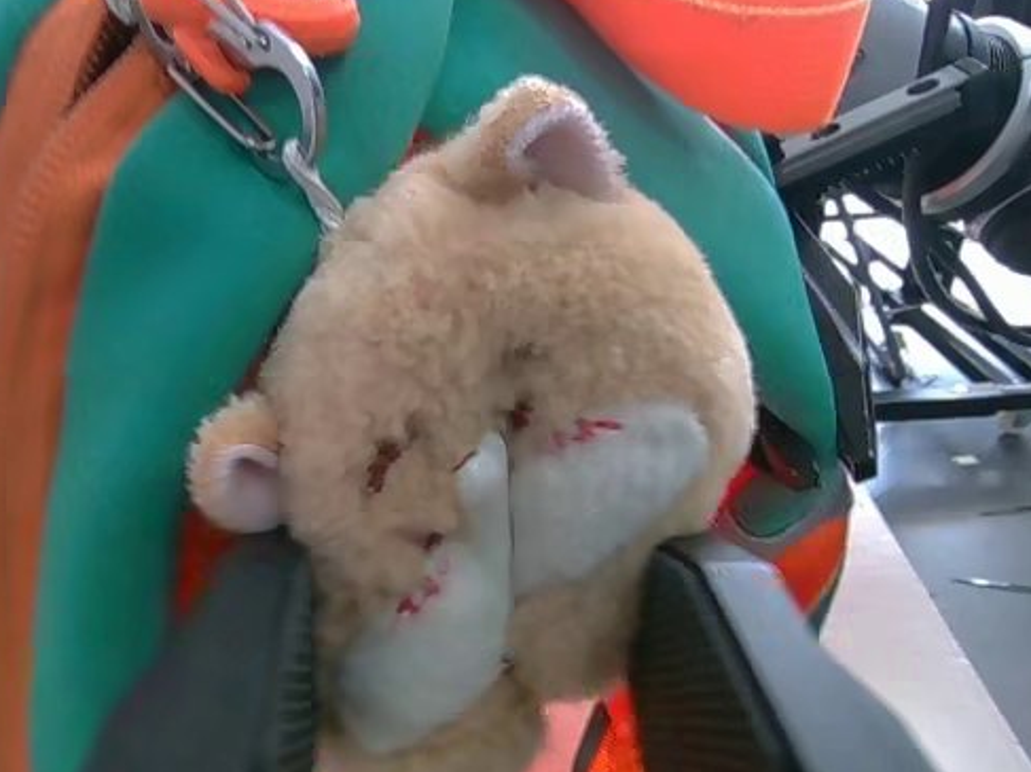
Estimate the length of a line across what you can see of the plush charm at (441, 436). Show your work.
Actual size ≈ 4.5 cm
Edge pixels: (281, 331), (643, 569)
Size in pixels = sqrt((643 - 281)^2 + (569 - 331)^2) = 433 px
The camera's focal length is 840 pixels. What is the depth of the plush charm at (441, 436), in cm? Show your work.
Distance from the camera = focal length * actual size / size in pixels = 840 * 4.5 / 433 = 8.7 cm
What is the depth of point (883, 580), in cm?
34.7
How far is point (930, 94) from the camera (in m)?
0.197
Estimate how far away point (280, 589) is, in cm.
7.7
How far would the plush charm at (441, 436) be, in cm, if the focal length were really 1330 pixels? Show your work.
Distance from the camera = focal length * actual size / size in pixels = 1330 * 4.5 / 433 = 13.8 cm
